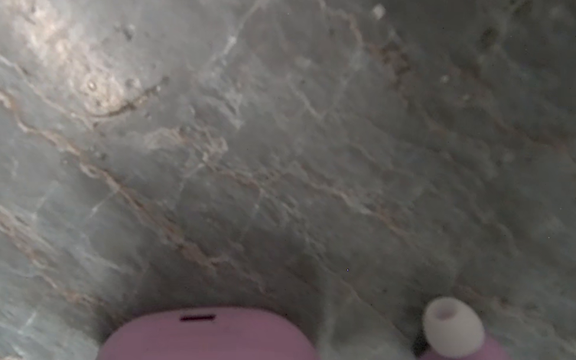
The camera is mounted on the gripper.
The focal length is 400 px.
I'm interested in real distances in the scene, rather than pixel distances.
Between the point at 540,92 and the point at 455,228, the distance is 0.032 m.
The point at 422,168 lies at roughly 0.093 m from the camera.
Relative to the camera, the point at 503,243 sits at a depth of 0.105 m.
